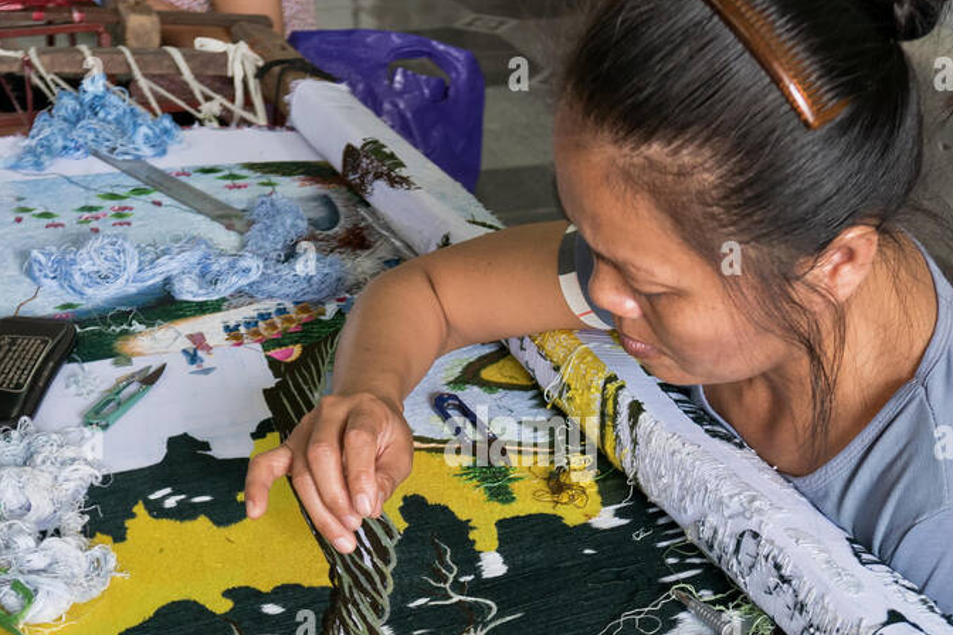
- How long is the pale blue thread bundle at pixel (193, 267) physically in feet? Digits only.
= 0.7
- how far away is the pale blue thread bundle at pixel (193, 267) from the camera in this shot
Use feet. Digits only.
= 5.1
